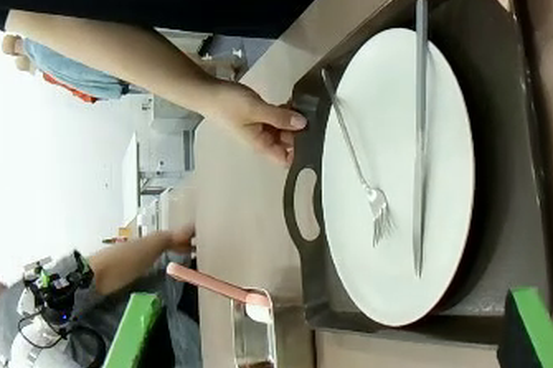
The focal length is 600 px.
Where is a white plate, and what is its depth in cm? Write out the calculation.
Position in the image: (377, 86)
Opposite edges: (398, 28), (398, 325)
Size in the image = 325 − 28 = 297 px
True size ≈ 25.3 cm
Distance from the camera = focal length × true size / size in the image = 600 × 25.3 / 297 = 51.1 cm
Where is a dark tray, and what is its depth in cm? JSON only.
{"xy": [484, 38], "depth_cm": 43.6}
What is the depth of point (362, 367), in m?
0.596
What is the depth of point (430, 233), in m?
0.469
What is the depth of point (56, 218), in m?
4.487
